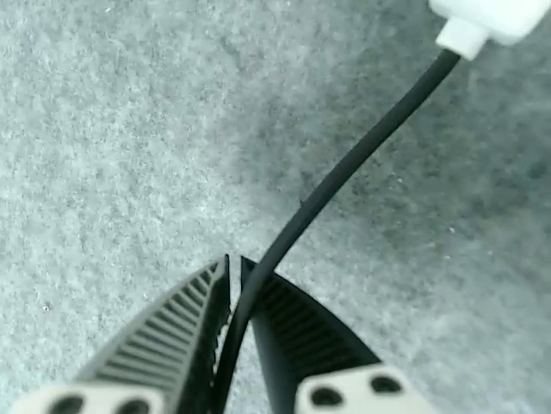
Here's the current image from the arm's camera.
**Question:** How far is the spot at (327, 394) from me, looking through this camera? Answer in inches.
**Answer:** About 2.9 in.

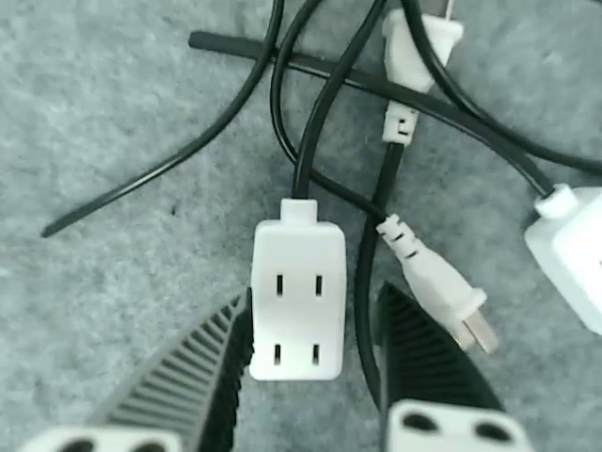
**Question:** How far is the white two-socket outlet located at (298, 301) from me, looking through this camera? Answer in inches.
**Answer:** About 4.8 in.

